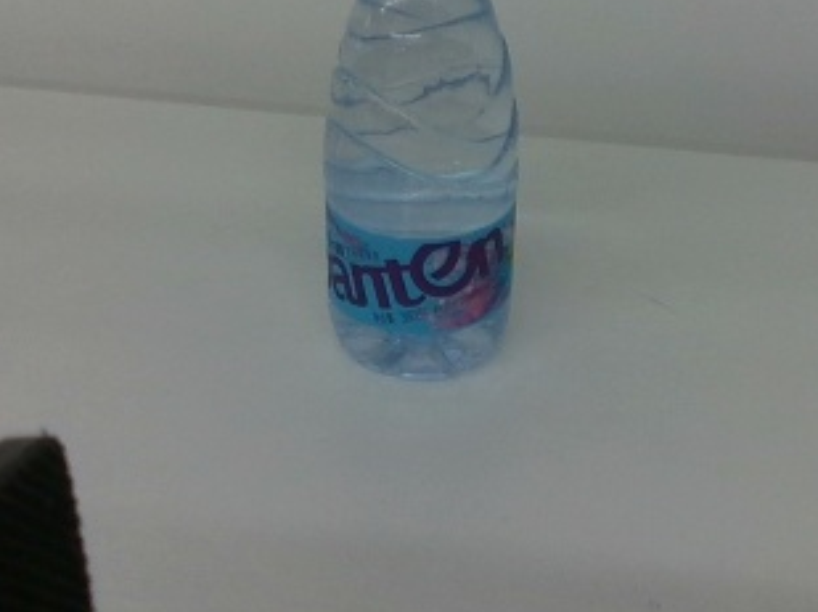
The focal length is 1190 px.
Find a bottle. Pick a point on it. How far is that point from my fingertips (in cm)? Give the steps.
Where the fingertips would meet: pixel (560, 541), depth ≈ 11.9 cm
Bottle: pixel (419, 133), depth ≈ 35.8 cm
Ahead = object depth - fingertip depth = 35.8 - 11.9 = 23.9 cm
Right of the fingertips ≈ -2.7 cm
Down from the fingertips ≈ -5.7 cm
Total distance = √(ahead² + right² + down²) = √(23.9² + (-2.7)² + (-5.7)²) = 24.7 cm
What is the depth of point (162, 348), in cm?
41.8
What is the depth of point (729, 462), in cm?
38.6
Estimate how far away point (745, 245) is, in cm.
51.2
